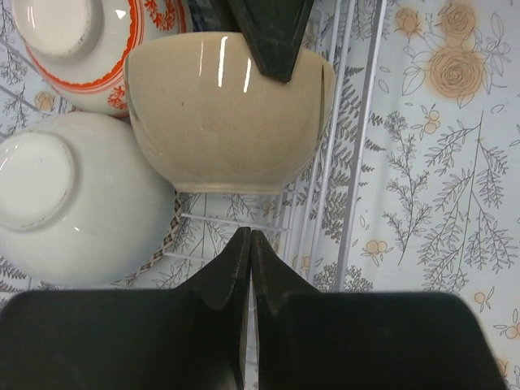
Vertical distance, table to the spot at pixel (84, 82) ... 7.4 cm
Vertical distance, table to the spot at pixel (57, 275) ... 8.2 cm
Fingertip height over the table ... 10.9 cm
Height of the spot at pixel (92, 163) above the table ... 9.0 cm
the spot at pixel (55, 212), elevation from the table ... 10.0 cm
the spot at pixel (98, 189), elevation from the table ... 9.0 cm
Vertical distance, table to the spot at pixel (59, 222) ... 9.7 cm
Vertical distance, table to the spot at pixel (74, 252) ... 8.8 cm
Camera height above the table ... 25.8 cm
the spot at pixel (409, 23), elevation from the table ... 0.0 cm
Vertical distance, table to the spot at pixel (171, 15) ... 6.9 cm
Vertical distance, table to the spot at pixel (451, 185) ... 0.0 cm
